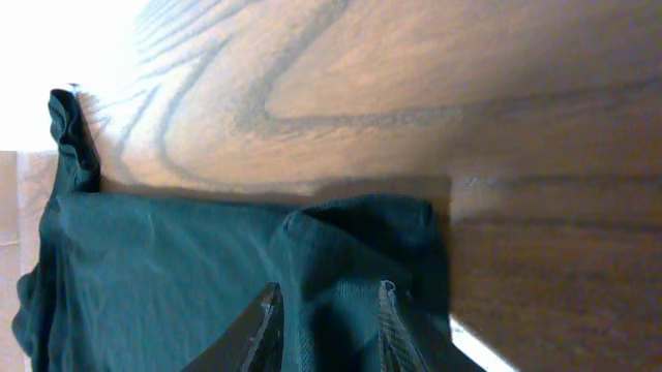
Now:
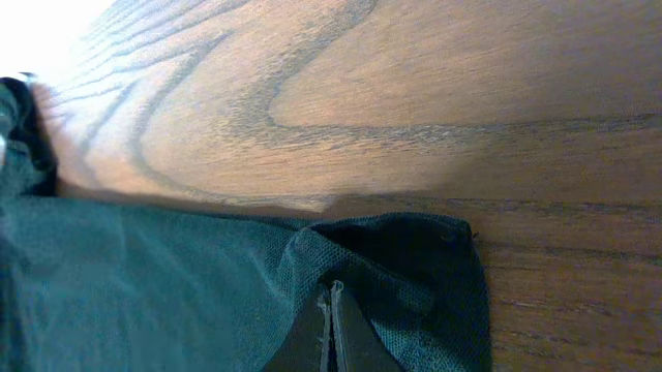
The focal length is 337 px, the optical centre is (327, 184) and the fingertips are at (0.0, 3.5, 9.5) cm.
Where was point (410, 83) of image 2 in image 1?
[377, 73]
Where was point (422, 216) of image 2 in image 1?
[391, 197]
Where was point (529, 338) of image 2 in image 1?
[481, 302]
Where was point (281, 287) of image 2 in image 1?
[278, 264]
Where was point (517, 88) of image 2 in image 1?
[465, 72]
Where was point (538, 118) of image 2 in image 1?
[483, 99]
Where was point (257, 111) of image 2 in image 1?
[255, 106]
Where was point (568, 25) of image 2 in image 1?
[507, 11]
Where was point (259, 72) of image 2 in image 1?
[255, 71]
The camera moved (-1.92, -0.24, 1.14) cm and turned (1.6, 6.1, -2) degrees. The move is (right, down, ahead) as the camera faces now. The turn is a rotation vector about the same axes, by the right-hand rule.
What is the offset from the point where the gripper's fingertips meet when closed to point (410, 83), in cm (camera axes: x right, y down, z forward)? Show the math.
Match in image 1: (377, 73)
Lens distortion: small
Without the rotation = (377, 73) rotated by (-1.6, -6.1, 2) degrees = (344, 86)
Parallax in x = 344 − 410 = -66 px
Pixels from centre = 344 − 327 = 17 px
Depth = (focal length × move right − pixels from centre × move ahead) ÷ parallax = (337 × (-1.92) − 17 × 1.14) ÷ (-66) = (-647.04 − 19.38) ÷ (-66) = -666.42 ÷ (-66) = 10.1 cm
Right of the camera = (x − centre x) × depth ÷ focal length = (410 − 327) × 10.1 ÷ 337 = 2.5 cm
Down from the camera = (y − centre y) × depth ÷ focal length = (83 − 184) × 10.1 ÷ 337 = -3.0 cm
Offset = (right, down, depth) − fingertips = (2.5, -3.0, 10.1) − (0.0, 3.5, 9.5) = (2.5, -6.5, 0.6) cm
Would the fingertips close on that exact spot? no
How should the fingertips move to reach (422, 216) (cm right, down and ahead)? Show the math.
Match in image 1: (391, 197)
Lens distortion: small
Without the rotation = (391, 197) rotated by (-1.6, -6.1, 2) degrees = (354, 208)
Parallax in x = 354 − 422 = -68 px
Pixels from centre = 354 − 327 = 27 px
Depth = (focal length × move right − pixels from centre × move ahead) ÷ parallax = (337 × (-1.92) − 27 × 1.14) ÷ (-68) = (-647.04 − 30.78) ÷ (-68) = -677.82 ÷ (-68) = 10.0 cm
Right of the camera = (x − centre x) × depth ÷ focal length = (422 − 327) × 10.0 ÷ 337 = 2.8 cm
Down from the camera = (y − centre y) × depth ÷ focal length = (216 − 184) × 10.0 ÷ 337 = 0.9 cm
Offset = (right, down, depth) − fingertips = (2.8, 0.9, 10.0) − (0.0, 3.5, 9.5) = (2.8, -2.6, 0.5) cm
Would the fingertips close on that exact spot? no
